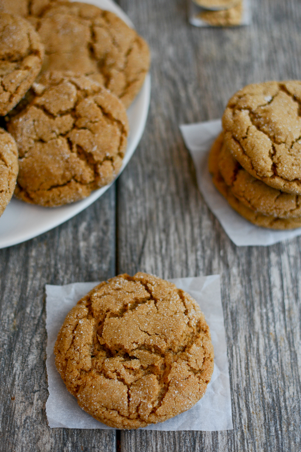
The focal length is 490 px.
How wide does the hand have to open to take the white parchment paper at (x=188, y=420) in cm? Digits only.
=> 10.2
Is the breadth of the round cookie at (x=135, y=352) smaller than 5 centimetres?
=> No
